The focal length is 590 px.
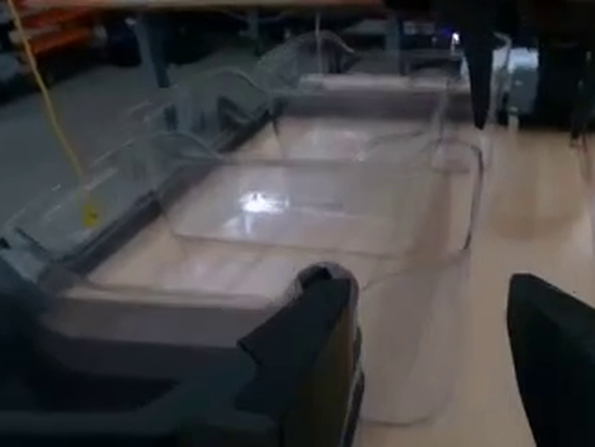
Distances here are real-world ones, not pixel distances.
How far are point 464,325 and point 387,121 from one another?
14.25 inches

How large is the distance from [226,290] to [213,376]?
0.368 metres

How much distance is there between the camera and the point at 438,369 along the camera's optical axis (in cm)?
34.1

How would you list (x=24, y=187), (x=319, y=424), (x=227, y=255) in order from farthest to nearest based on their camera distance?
(x=24, y=187), (x=227, y=255), (x=319, y=424)

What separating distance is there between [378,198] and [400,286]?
13.3 cm

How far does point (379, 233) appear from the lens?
483 millimetres

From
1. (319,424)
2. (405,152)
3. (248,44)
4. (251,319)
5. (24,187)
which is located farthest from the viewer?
(248,44)

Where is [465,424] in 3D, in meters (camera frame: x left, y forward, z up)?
(-0.089, 0.305, -0.105)

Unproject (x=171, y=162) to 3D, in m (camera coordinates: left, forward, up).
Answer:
(0.112, 0.558, 0.056)

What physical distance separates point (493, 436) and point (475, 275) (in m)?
0.144

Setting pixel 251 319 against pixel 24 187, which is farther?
pixel 24 187

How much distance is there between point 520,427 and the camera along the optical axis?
0.974ft

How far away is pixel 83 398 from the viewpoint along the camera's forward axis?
30.0 cm

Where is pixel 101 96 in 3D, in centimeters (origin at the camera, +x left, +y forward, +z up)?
(119.1, 384.9, 79.1)

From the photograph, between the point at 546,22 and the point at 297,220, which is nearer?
the point at 546,22

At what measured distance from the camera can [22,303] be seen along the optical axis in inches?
11.47

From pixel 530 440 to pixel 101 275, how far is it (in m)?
0.325

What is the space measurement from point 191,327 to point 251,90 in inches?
18.75

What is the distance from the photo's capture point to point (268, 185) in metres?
0.560

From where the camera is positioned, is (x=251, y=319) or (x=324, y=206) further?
(x=324, y=206)

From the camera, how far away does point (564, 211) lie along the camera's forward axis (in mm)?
480

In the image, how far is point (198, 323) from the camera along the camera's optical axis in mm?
277

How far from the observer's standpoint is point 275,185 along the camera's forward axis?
0.559 metres
